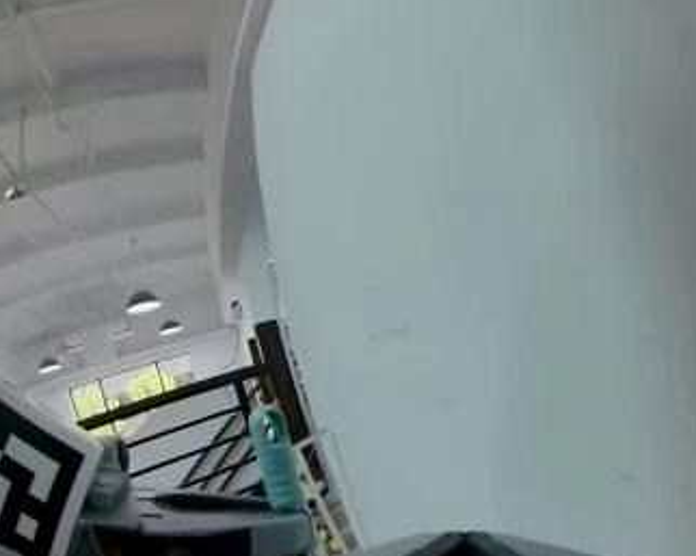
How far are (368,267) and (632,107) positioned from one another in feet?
1.265

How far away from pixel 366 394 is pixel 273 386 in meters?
1.706

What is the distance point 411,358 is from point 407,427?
4.85 inches

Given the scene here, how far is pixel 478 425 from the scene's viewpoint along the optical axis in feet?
0.975

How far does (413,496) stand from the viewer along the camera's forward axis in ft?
1.515

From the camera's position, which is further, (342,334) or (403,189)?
(342,334)

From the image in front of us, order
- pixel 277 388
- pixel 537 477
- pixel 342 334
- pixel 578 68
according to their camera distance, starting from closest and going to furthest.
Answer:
pixel 578 68, pixel 537 477, pixel 342 334, pixel 277 388

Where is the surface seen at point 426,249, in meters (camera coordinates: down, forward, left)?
(-0.032, 0.356, -0.083)

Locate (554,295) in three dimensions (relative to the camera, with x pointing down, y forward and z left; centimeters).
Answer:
(0.7, 20.7, -14.8)

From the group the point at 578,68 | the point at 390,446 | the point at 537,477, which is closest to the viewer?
the point at 578,68

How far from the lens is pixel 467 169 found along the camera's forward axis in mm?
286

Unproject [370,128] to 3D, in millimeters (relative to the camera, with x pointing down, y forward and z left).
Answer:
(-199, 445, -22)

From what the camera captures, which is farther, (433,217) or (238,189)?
(238,189)

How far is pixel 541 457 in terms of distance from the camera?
0.219 meters

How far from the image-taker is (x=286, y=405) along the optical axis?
83.43 inches

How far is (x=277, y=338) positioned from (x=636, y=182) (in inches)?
85.43

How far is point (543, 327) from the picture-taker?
217mm

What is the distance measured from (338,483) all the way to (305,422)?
1.255m

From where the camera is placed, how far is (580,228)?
0.186m

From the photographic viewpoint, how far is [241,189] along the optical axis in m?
2.231

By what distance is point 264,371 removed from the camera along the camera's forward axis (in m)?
2.211

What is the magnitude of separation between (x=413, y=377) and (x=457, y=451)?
0.113 m

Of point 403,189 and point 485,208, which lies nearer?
point 485,208
